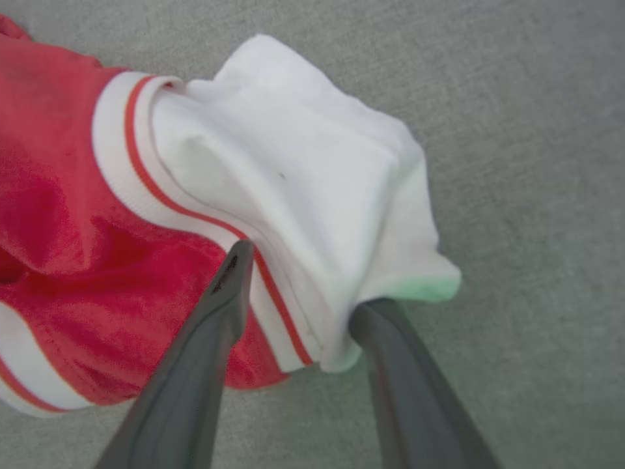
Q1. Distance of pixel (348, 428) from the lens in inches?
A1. The camera is 4.2 inches from pixel (348, 428).

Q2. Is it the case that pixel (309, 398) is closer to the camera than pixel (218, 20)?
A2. yes

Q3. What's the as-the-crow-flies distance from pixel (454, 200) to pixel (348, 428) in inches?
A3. The distance is about 3.3 inches.

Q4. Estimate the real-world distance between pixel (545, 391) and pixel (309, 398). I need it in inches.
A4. The distance is about 2.9 inches.

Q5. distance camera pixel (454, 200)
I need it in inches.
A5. Pixel (454, 200) sits about 4.2 inches away.

